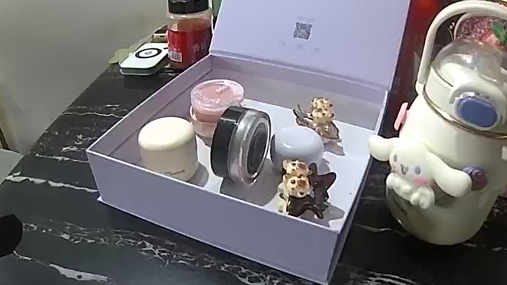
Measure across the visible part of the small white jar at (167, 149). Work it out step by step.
True size ~ 5.1 cm
Endpoints: (140, 152), (196, 146)
Size in the image = sqrt((196 - 140)**2 + (152 - 146)**2) = 56 px
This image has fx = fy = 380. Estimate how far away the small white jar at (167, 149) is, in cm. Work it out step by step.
Depth = focal length * true size / size in the image = 380 * 5.1 / 56 = 34.6 cm
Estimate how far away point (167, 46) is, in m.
0.524
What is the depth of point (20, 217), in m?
0.320
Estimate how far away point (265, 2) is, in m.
0.413
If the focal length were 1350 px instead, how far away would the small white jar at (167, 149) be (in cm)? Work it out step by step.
Depth = focal length * true size / size in the image = 1350 * 5.1 / 56 = 122.9 cm
